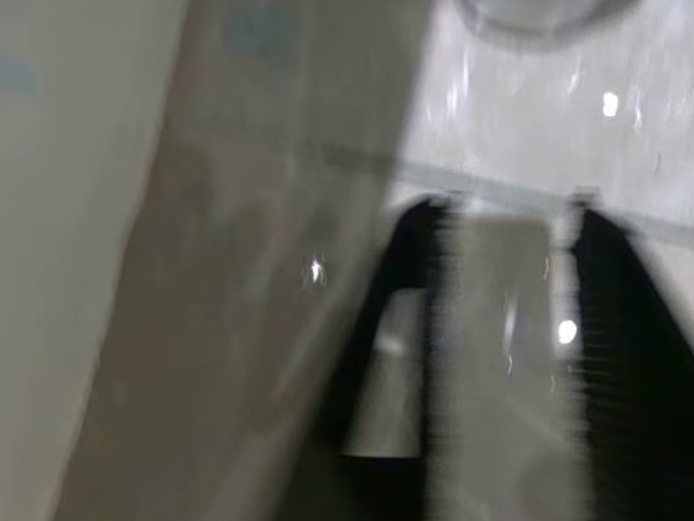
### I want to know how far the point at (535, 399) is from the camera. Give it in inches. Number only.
11.4

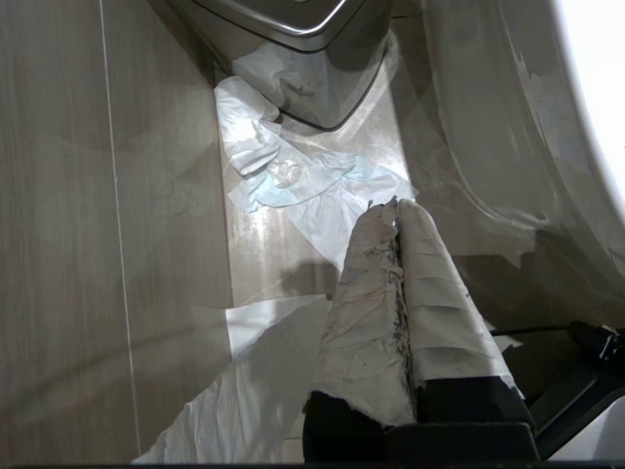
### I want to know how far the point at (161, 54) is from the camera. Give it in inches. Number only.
19.3

